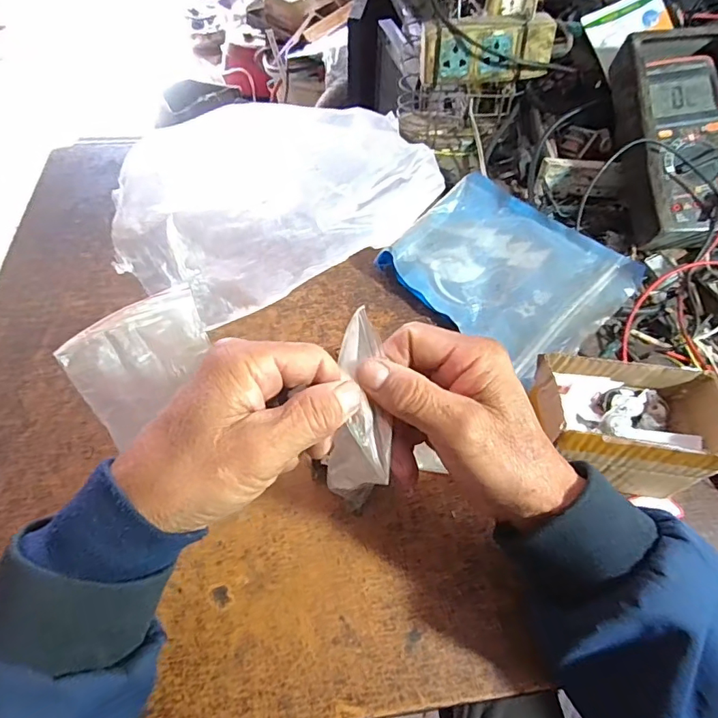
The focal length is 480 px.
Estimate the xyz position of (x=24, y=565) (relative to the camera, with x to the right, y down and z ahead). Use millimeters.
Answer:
(-135, 83, 194)

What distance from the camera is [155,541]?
0.688ft

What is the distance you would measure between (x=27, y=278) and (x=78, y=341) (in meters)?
0.193

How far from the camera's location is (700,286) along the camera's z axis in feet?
1.473

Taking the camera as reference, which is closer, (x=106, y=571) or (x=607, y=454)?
(x=106, y=571)

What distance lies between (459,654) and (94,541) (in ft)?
0.715

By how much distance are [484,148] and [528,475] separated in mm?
474

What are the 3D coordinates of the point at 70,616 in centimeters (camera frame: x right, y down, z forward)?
(-11.7, 10.4, 19.4)

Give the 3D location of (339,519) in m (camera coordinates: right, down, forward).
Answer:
(-0.013, 0.111, 0.333)

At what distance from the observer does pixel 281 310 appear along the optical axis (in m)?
0.446

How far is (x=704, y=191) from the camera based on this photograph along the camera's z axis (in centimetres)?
45.8

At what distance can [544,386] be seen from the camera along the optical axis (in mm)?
330

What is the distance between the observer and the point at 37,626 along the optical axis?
0.188m

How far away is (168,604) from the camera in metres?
0.298

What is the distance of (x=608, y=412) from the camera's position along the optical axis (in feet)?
1.122

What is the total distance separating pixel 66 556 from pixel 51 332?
0.934 ft

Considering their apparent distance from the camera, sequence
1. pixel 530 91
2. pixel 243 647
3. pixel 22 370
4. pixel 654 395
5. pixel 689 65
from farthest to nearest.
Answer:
pixel 530 91 → pixel 689 65 → pixel 22 370 → pixel 654 395 → pixel 243 647

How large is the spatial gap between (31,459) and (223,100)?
84.72 inches

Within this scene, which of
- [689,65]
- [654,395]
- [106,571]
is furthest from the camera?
[689,65]

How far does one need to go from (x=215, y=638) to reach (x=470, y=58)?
1.866 ft

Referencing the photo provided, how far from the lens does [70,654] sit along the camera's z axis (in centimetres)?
19.9

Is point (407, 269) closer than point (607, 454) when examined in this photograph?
No

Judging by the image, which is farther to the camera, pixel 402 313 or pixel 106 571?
pixel 402 313
